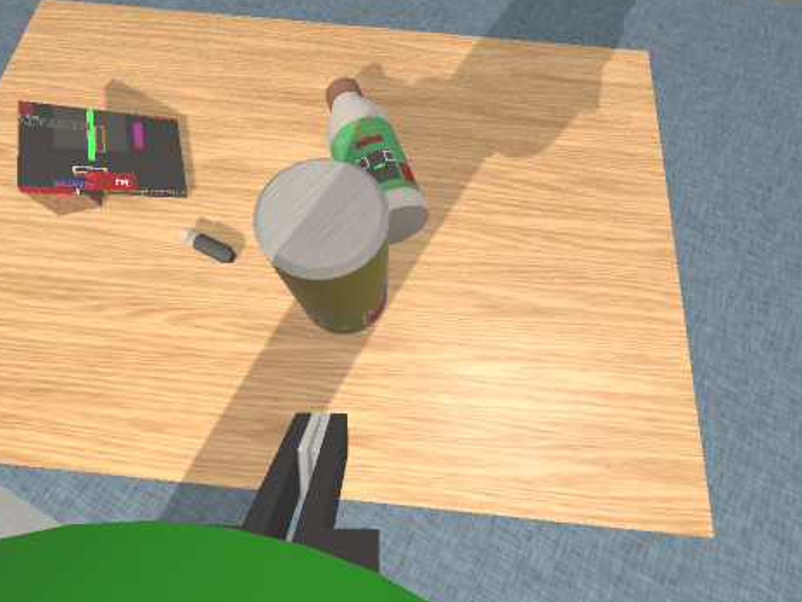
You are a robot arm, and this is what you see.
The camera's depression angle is 72°.
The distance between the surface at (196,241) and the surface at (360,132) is 15.1 cm.
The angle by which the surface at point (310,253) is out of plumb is 90°.
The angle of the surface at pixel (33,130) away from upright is 66°.
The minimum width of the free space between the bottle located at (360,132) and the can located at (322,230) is 0.5 cm.
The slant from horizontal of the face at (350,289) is 90°.
